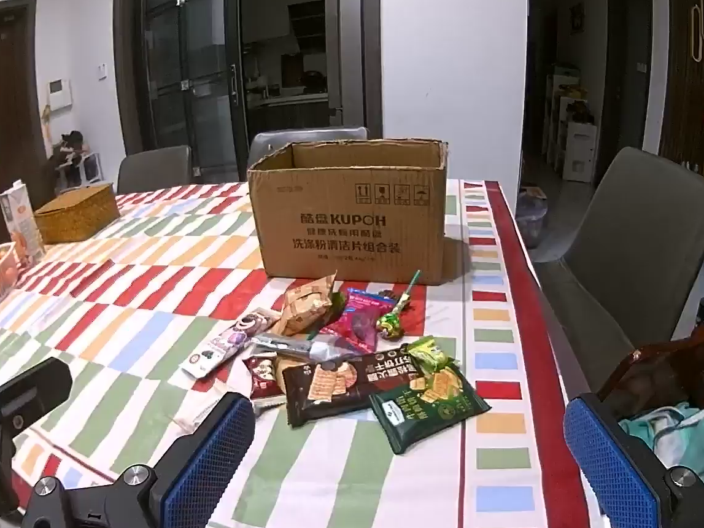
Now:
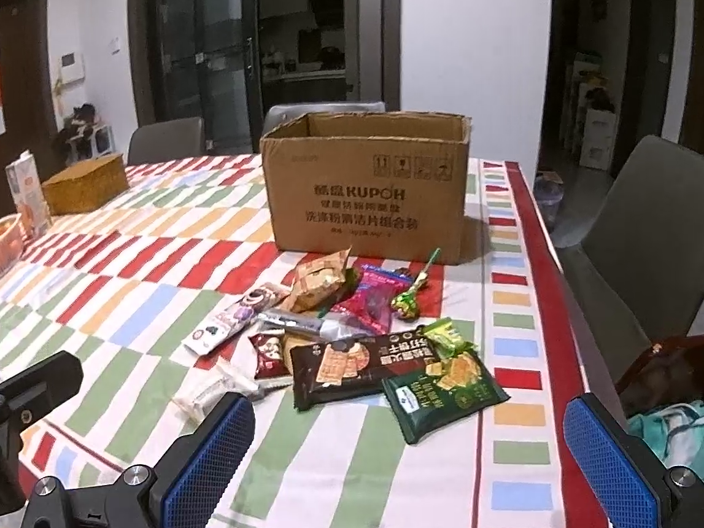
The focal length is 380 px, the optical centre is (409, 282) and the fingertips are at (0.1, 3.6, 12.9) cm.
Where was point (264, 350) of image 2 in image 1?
[257, 371]
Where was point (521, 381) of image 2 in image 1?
[502, 392]
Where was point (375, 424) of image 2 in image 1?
[365, 437]
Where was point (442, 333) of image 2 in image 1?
[425, 350]
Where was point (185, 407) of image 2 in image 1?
[186, 427]
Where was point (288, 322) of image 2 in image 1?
[279, 344]
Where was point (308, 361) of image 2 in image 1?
[299, 381]
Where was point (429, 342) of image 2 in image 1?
[413, 359]
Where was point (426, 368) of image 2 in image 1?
[410, 383]
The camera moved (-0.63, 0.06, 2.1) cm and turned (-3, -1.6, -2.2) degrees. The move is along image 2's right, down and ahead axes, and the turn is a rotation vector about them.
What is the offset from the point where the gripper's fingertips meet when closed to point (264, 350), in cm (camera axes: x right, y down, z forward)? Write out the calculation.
In image 1: (257, 371)
Lens distortion: small
Corrected for the turn = (257, 371) rotated by (3, 1.6, 2.2) degrees = (268, 344)
Parallax in y = 344 - 350 = -6 px, too small to triangulate
Depth ≈ 30.1 cm
Right of the camera ≈ -12.3 cm
Down from the camera ≈ 5.7 cm
Offset = (right, down, depth) - fingertips = (-12.3, 5.7, 30.1) - (0.1, 3.6, 12.9) = (-12.4, 2.1, 17.2) cm
Is that point where the fingertips would close? no
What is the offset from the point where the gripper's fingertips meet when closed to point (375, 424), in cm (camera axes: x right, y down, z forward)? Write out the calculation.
In image 1: (365, 437)
Lens distortion: too large to triangulate
Depth ≈ 26.6 cm
Right of the camera ≈ -2.5 cm
Down from the camera ≈ 10.5 cm
Offset = (right, down, depth) - fingertips = (-2.5, 10.5, 26.6) - (0.1, 3.6, 12.9) = (-2.6, 6.9, 13.7) cm
Is that point where the fingertips would close? no
